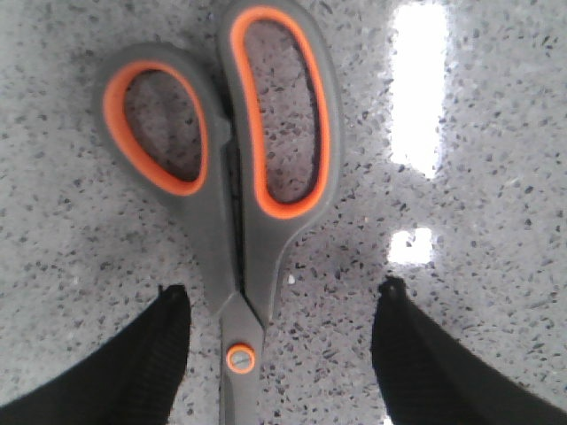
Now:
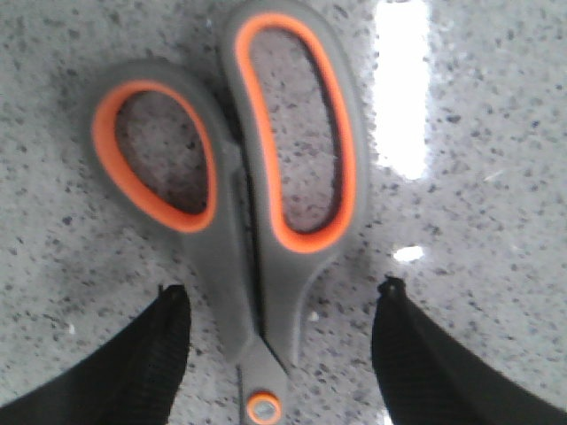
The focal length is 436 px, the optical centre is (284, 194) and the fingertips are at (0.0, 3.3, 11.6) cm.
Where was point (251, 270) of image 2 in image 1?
[236, 234]
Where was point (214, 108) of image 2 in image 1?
[210, 87]
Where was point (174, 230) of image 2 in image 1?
[170, 194]
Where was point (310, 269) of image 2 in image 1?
[288, 234]
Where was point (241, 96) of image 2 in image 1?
[234, 78]
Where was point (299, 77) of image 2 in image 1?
[287, 64]
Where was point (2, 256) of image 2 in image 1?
[19, 212]
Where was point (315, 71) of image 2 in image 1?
[301, 59]
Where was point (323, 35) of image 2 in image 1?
[308, 27]
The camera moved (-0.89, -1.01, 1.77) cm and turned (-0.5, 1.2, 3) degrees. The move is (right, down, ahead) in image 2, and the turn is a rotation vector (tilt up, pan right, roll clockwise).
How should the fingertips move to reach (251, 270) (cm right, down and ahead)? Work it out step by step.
Same point in image 1: (236, 234)
Lens distortion: small
Corrected for the turn = (236, 234) rotated by (0.5, -1.2, -3) degrees = (229, 233)
Shift in y = 233 - 270 = -37 px
Pixels from centre = 233 - 194 = 39 px
Depth = (focal length · move down - pixels from centre · move ahead) / shift = (436 · (-1.01) - 39 · 1.77) / (-37) = (-440.36 - 69.03) / (-37) = -509.39 / (-37) = 13.8 cm
Right of the camera = (x - centre x) · depth / focal length = (251 - 284) · 13.8 / 436 = -1.0 cm
Down from the camera = (y - centre y) · depth / focal length = (270 - 194) · 13.8 / 436 = 2.4 cm
From the fingertips = (right, down, depth) - fingertips = (-1.0, 2.4, 13.8) - (0.0, 3.3, 11.6) = (-1.0, -0.9, 2.2) cm
Between the fingers? no
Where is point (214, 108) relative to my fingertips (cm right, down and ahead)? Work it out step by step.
Same point in image 1: (210, 87)
Lens distortion: small
Corrected for the turn = (210, 87) rotated by (0.5, -1.2, -3) degrees = (195, 87)
Shift in y = 87 - 108 = -21 px
Pixels from centre = 87 - 194 = -107 px
Depth = (focal length · move down - pixels from centre · move ahead) / shift = (436 · (-1.01) - (-107) · 1.77) / (-21) = (-440.36 - (-189.39)) / (-21) = -250.97 / (-21) = 12.0 cm
Right of the camera = (x - centre x) · depth / focal length = (214 - 284) · 12.0 / 436 = -1.9 cm
Down from the camera = (y - centre y) · depth / focal length = (108 - 194) · 12.0 / 436 = -2.4 cm
From the fingertips = (right, down, depth) - fingertips = (-1.9, -2.4, 12.0) - (0.0, 3.3, 11.6) = (-1.9, -5.7, 0.4) cm
Between the fingers? no
